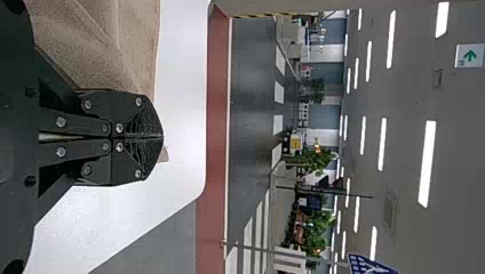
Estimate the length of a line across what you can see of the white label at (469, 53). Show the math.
Physical size ≈ 21.4 cm
Edge pixels: (469, 45), (470, 67)
Apparent size = √((470 − 469)² + (67 − 45)²) = 22 px
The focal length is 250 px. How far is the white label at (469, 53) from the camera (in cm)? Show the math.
Depth = focal length × physical size ÷ apparent size = 250 × 21.4 ÷ 22 = 243.2 cm
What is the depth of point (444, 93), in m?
3.241
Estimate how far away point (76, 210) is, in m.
0.283
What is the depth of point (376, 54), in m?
7.033
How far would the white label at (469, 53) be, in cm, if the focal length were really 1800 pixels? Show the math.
Depth = focal length × physical size ÷ apparent size = 1800 × 21.4 ÷ 22 = 1750.9 cm
